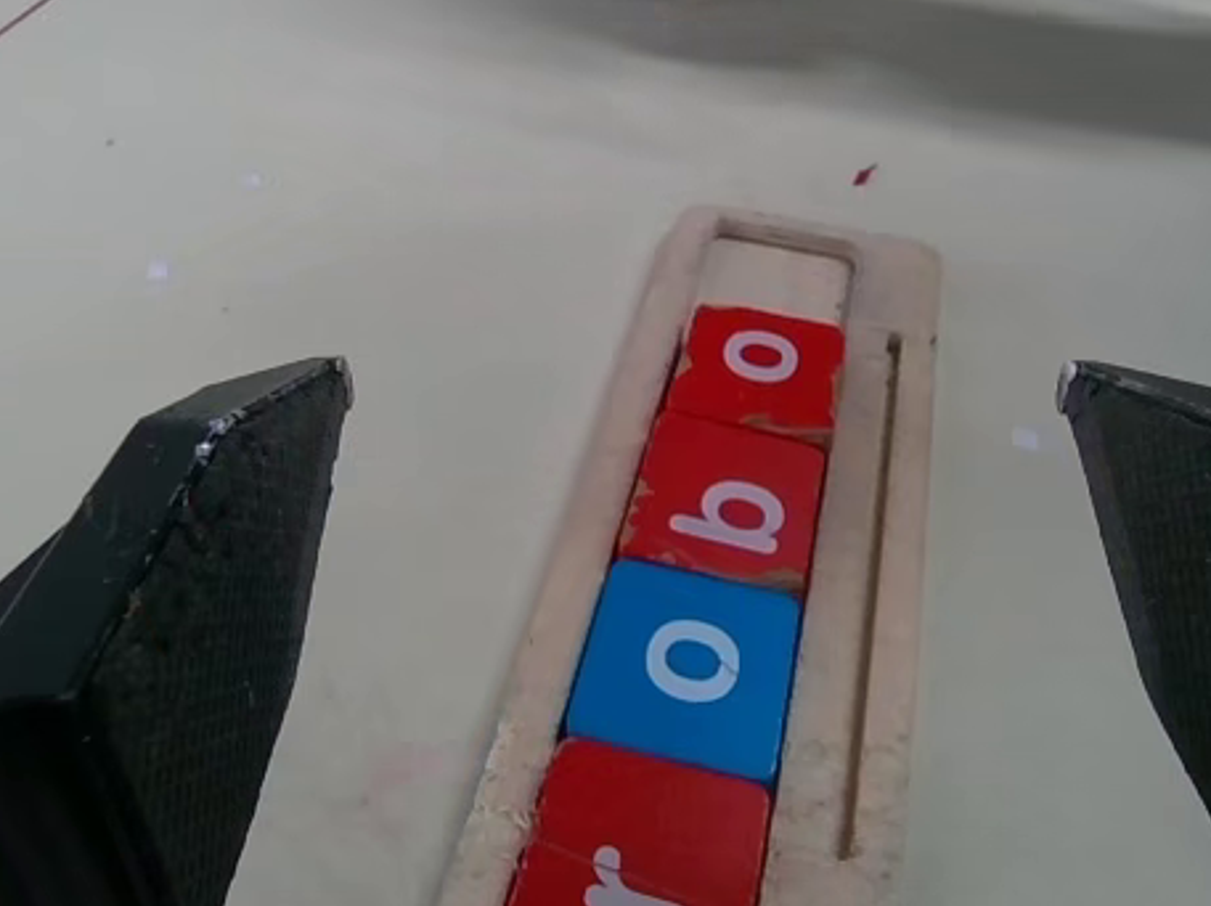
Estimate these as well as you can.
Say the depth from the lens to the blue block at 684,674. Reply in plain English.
The z-distance from the camera to the blue block at 684,674 is 15.8 centimeters.
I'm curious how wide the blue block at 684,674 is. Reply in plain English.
A gripper closing on the blue block at 684,674 needs an opening of about 3.1 centimeters.
